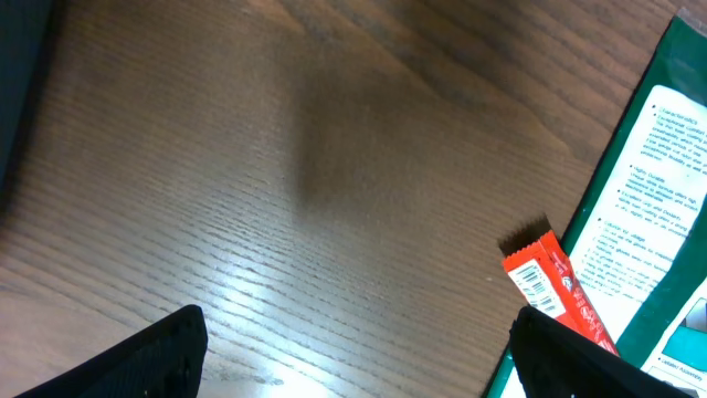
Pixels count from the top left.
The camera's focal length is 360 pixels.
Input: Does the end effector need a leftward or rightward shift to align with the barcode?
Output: Right
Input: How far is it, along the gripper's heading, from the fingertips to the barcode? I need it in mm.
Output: About 83 mm
